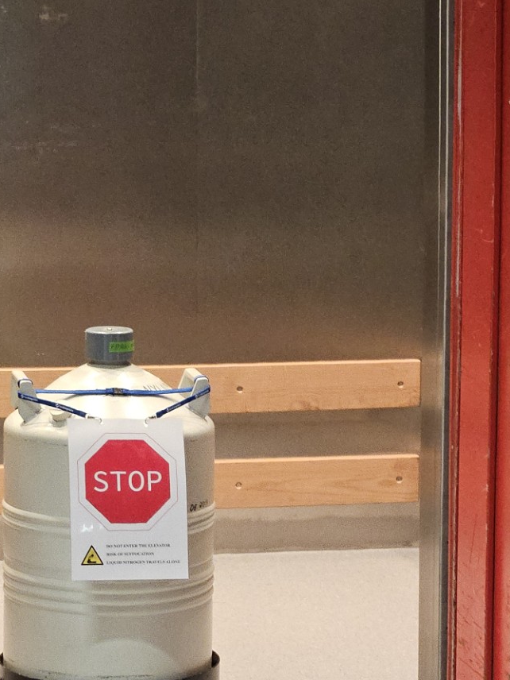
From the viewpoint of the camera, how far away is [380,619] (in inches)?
171

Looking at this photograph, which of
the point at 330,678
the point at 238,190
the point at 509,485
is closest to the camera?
the point at 509,485

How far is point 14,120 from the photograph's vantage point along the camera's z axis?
14.7ft

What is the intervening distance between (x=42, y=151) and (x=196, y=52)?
22.4 inches

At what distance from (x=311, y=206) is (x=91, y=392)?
1.54 metres

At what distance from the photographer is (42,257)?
448 cm

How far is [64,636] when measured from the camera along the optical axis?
3383 mm

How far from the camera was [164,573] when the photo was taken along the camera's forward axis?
10.6 feet

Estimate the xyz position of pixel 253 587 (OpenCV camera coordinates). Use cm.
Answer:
(-1, 74, 458)

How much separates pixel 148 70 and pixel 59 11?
32cm

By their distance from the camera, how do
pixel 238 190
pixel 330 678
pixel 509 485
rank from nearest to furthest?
pixel 509 485, pixel 330 678, pixel 238 190

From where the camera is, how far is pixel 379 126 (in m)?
4.80

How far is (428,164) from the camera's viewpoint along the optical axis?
3210 millimetres

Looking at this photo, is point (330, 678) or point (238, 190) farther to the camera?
point (238, 190)

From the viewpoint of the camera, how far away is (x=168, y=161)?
180 inches

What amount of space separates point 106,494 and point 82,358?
1320 mm

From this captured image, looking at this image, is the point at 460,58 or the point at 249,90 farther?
the point at 249,90

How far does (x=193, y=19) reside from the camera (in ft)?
15.0

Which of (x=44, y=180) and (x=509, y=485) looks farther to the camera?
(x=44, y=180)

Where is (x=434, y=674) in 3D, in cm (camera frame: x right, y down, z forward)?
(38, 71, 333)

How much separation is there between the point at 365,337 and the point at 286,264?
342 mm

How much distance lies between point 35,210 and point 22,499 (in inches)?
51.9

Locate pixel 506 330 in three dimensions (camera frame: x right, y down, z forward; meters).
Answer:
(0.49, -0.02, 2.96)
